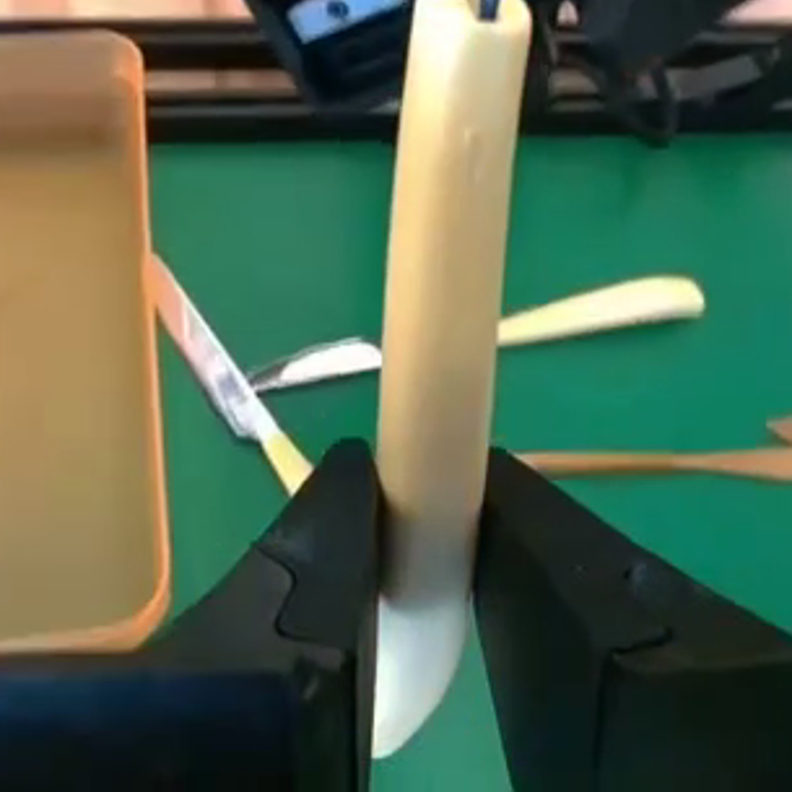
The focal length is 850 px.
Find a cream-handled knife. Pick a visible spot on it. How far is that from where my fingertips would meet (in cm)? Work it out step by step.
Where the fingertips would meet: pixel (425, 480), depth ~ 11.0 cm
Cream-handled knife: pixel (437, 302), depth ~ 8.1 cm
Ahead = object depth - fingertip depth = 8.1 - 11.0 = -2.9 cm
Right of the fingertips ~ -0.1 cm
Down from the fingertips ~ -2.2 cm
Distance = sqrt(ahead**2 + right**2 + down**2) = sqrt((-2.9)**2 + (-0.1)**2 + (-2.2)**2) = 3.6 cm
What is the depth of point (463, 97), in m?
0.07
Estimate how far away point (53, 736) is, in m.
0.04
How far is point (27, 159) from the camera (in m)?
0.40
